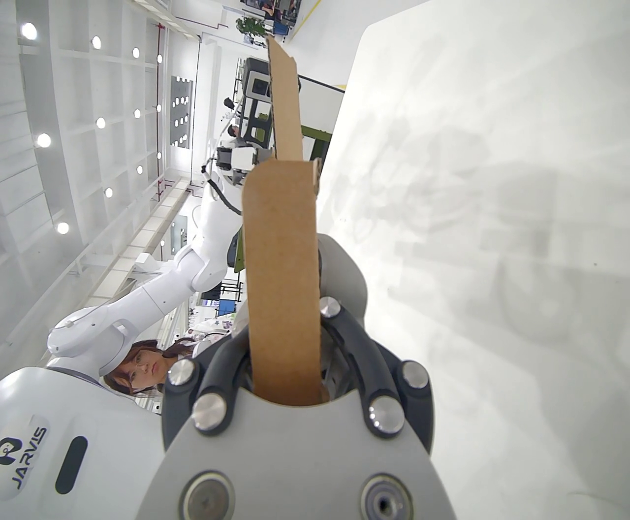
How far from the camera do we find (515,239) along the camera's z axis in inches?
7.04

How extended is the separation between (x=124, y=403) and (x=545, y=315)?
22.95 inches

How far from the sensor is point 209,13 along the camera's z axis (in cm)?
532.9

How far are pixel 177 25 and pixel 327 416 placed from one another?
8.263m

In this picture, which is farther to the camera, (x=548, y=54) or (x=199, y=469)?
(x=548, y=54)

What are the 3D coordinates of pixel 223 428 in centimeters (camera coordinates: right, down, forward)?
(-2.1, 4.4, 5.4)

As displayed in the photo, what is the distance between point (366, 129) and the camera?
0.420 metres

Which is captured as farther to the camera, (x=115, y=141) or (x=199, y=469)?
(x=115, y=141)

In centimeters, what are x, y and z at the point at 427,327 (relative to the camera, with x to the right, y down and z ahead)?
(13.1, 9.0, 25.4)

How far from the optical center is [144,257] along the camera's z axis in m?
5.336

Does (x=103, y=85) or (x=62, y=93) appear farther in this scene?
(x=103, y=85)

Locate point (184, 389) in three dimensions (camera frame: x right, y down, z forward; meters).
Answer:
(-0.036, 0.042, 0.065)

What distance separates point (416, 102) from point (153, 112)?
8.044 metres

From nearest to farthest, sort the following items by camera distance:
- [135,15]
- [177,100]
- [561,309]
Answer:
[561,309], [135,15], [177,100]

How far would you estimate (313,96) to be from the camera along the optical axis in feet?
4.657

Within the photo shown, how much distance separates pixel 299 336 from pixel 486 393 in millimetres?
209

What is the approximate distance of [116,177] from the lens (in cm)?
519.1

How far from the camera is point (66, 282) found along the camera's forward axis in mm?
4144

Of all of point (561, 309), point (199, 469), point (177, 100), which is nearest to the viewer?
point (199, 469)

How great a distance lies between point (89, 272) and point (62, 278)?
62.3cm

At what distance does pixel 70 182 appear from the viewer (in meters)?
4.064

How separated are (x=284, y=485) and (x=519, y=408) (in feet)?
0.686

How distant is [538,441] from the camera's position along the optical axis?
141mm
